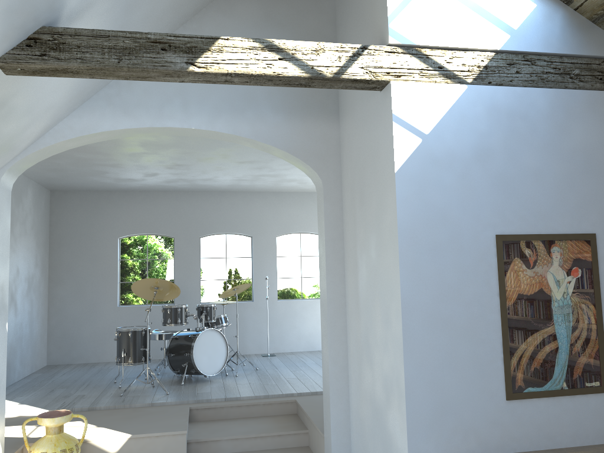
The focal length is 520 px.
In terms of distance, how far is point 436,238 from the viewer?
3.32 metres

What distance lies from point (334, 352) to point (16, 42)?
317 cm

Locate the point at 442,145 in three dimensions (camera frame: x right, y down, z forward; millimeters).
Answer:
(913, -523, 3396)

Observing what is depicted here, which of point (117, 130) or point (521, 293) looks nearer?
point (521, 293)

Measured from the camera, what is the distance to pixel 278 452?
200 inches

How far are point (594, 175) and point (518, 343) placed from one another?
4.22 feet

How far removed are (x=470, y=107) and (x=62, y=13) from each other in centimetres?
259

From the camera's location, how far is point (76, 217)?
9.03 meters

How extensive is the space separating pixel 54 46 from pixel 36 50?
0.10 metres

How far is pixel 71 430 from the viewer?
4.90m

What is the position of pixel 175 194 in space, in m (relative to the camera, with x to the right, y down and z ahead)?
(-2.27, -0.58, 9.38)

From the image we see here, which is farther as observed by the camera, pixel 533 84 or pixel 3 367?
pixel 3 367

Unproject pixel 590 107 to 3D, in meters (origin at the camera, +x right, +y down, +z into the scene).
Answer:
(2.01, -0.83, 3.64)

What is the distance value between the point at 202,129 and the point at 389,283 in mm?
2075

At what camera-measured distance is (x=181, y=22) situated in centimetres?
440

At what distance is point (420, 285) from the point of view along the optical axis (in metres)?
3.27

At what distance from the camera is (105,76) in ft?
10.5

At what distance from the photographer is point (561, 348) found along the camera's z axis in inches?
134

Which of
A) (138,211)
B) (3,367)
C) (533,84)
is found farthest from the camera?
(138,211)

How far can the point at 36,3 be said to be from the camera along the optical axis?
2826mm

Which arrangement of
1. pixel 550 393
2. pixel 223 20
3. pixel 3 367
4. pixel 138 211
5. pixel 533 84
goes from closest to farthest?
1. pixel 550 393
2. pixel 533 84
3. pixel 3 367
4. pixel 223 20
5. pixel 138 211

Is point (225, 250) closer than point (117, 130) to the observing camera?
No

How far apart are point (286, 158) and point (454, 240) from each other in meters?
1.88
